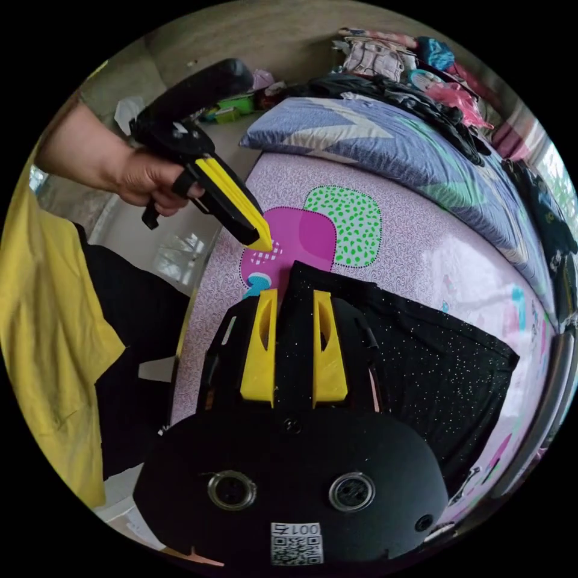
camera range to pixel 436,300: 17.3 cm
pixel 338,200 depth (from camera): 21.1 cm
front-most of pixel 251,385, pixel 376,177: pixel 251,385
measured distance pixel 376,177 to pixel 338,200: 9.8 cm
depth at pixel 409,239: 19.3 cm
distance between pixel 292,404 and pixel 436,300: 22.0 cm
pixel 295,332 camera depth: 17.1 cm
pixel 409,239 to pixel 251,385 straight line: 25.3 cm
